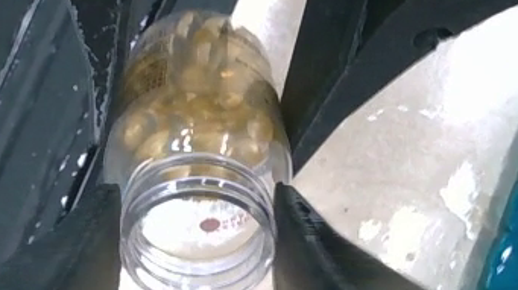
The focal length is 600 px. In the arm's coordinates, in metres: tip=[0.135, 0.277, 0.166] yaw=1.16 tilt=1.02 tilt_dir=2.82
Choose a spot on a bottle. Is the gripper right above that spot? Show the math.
Bottle: at (198, 154)
Where the gripper would land: (199, 198)
Gap right in the picture ≈ 0.001 m
Gap up in the picture ≈ 0.009 m
Picture right, in the arm's axes = (cos(yaw), sin(yaw)) = (cos(1.16), sin(1.16)) = (0.399, 0.917)
Picture up, in the arm's axes = (-sin(yaw), cos(yaw)) = (-0.917, 0.399)
Move = gap right × picture right + gap up × picture up = 0.001 × (0.399, 0.917) + 0.009 × (-0.917, 0.399) = (-0.008, 0.005) m
Target = tip + move = (0.135, 0.277) + (-0.008, 0.005) = (0.127, 0.282) m
Length of the move = √((-0.008)² + 0.005²) = 0.009 m
Lined up (within 0.02 m)? 0.009 < 0.02, so yes
